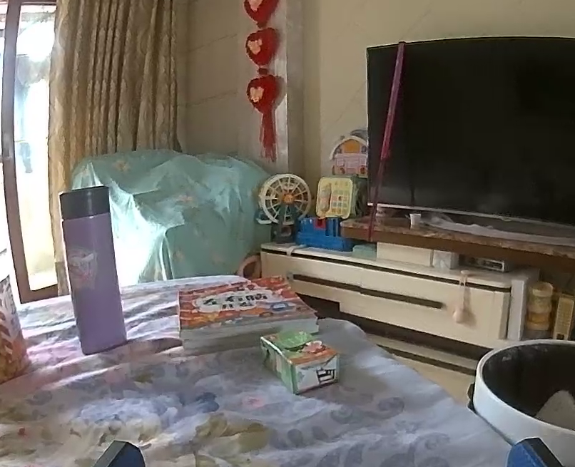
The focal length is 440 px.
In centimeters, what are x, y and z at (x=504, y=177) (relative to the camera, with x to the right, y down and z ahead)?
(77.2, -22.9, 145.1)

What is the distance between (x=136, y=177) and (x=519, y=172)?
5.788 ft

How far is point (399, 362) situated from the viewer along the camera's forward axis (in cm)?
41.4

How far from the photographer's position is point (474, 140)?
4.960ft

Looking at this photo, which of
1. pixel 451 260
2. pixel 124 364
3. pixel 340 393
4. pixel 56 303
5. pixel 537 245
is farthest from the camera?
pixel 451 260

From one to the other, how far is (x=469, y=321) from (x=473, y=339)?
0.063 meters

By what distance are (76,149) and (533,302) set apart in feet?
7.750

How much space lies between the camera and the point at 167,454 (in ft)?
0.933

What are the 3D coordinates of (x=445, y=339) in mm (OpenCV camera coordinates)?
(573, 372, 1488)

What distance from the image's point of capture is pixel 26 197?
2.243 metres

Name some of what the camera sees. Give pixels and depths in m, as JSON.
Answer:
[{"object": "flowered tablecloth", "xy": [248, 435], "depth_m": 0.308}, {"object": "small green carton", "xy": [300, 361], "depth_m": 0.379}, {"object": "purple flask", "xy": [92, 272], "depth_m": 0.468}]

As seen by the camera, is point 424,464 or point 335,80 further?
point 335,80

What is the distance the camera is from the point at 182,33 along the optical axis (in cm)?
273.6

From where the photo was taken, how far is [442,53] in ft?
5.042

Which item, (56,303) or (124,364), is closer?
(124,364)

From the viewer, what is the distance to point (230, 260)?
1.950 m

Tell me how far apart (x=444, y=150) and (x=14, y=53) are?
7.759 ft

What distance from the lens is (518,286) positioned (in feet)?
4.285
